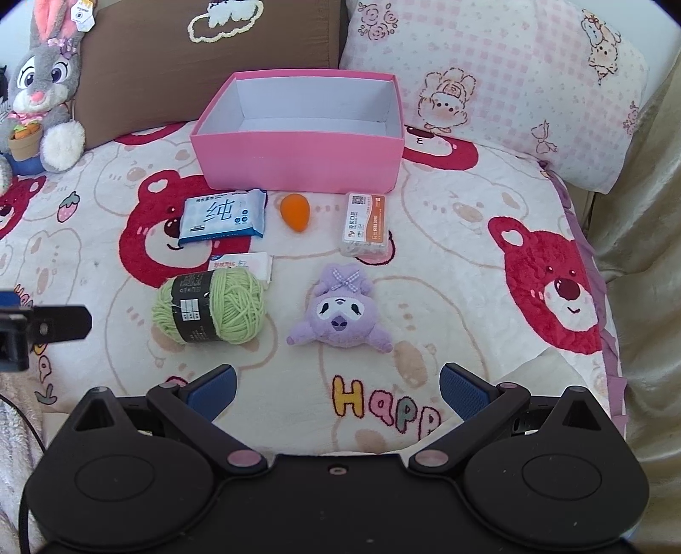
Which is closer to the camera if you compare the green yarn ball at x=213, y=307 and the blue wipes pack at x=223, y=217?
the green yarn ball

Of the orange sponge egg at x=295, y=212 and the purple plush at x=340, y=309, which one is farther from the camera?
the orange sponge egg

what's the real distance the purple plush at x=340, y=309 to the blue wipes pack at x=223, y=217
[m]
0.214 m

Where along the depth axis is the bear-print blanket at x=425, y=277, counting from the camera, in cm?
38.7 cm

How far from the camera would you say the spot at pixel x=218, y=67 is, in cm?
43.7 cm

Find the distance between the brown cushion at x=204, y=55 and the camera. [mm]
418 mm

